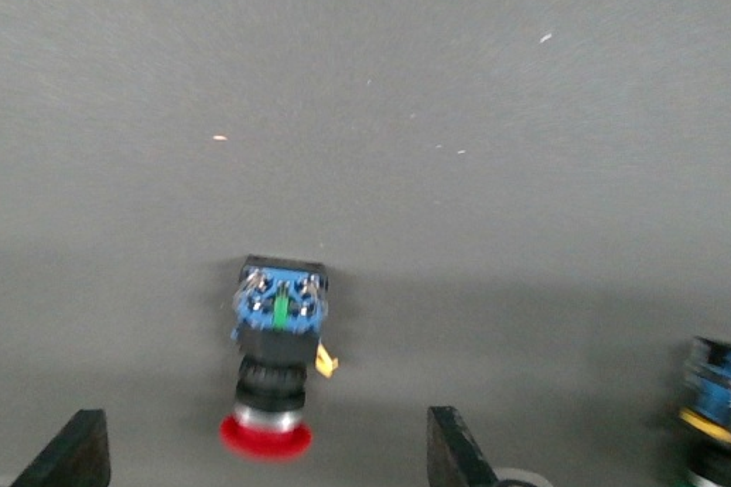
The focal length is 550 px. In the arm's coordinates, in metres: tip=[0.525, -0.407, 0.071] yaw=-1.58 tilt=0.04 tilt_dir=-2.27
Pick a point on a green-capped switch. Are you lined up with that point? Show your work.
Green-capped switch: pixel (717, 435)
Where the gripper would land: (274, 381)
Offset right in the picture ≈ 0.186 m
Offset up in the picture ≈ -0.032 m
Picture right, in the arm's axes = (cos(yaw), sin(yaw)) = (cos(-1.58), sin(-1.58)) = (-0.009, -1.000)
Picture up, in the arm's axes = (-sin(yaw), cos(yaw)) = (1.000, -0.009)
Move = offset right × picture right + offset up × picture up = 0.186 × (-0.009, -1.000) + (-0.032) × (1.000, -0.009) = (-0.034, -0.186) m
New position = tip + move = (0.525, -0.407) + (-0.034, -0.186) = (0.491, -0.593) m
Distance to move = √((-0.034)² + (-0.186)²) = 0.189 m
Lined up (within 0.02 m)? 0.189 ≥ 0.02, so no
